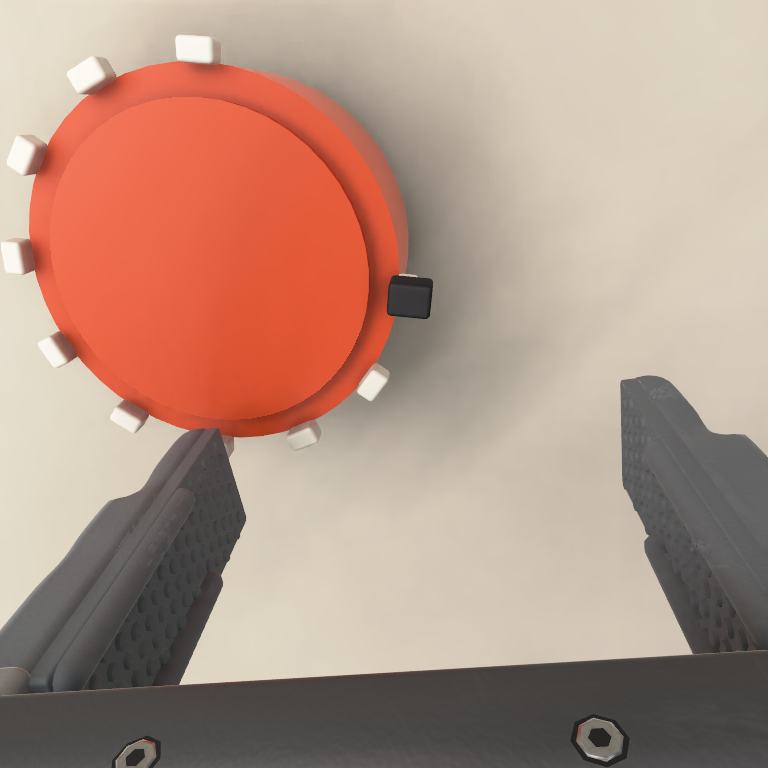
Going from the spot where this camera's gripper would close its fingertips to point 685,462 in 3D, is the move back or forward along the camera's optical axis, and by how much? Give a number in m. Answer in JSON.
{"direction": "back", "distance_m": 0.046}

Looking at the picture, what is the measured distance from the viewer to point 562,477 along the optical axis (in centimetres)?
21.8

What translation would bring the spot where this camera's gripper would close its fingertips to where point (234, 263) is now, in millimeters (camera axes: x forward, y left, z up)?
(-5, 44, 46)

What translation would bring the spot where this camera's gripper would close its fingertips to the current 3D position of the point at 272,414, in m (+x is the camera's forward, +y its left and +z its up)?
(0.014, 0.039, 0.009)

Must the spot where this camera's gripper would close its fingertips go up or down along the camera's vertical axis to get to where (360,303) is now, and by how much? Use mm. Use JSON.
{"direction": "up", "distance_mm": 36}

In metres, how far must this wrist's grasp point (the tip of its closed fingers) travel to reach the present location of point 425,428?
0.06

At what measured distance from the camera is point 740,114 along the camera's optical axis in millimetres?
167

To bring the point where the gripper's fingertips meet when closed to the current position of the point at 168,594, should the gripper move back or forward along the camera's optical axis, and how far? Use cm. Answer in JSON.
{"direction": "back", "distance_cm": 3.4}

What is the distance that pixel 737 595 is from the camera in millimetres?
81

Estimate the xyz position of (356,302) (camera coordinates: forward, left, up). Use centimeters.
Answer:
(14.9, 0.7, 1.9)

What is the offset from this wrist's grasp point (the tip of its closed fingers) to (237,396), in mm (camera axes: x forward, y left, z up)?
(10, 47, 14)

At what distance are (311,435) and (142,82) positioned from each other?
9.0 cm

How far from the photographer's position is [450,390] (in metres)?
0.21

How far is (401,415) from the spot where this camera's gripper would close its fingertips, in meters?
0.06

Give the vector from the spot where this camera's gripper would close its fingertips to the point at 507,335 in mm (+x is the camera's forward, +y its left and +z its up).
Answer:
(46, -31, 33)

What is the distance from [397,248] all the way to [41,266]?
0.294 feet

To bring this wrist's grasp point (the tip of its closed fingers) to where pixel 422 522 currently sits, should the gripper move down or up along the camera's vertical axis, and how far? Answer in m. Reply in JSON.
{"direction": "down", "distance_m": 0.034}

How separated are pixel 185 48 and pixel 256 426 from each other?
0.09 metres

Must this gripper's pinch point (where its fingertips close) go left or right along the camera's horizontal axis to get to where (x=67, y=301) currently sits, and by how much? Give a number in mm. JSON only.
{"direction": "left", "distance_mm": 88}

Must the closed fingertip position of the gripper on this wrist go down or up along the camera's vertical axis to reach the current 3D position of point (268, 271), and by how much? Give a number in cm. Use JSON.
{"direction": "up", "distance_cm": 4.4}
